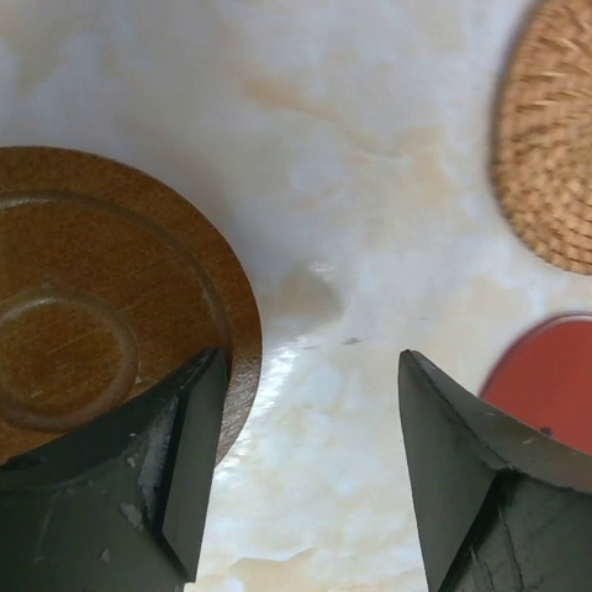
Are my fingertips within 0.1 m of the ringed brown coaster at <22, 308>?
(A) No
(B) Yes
B
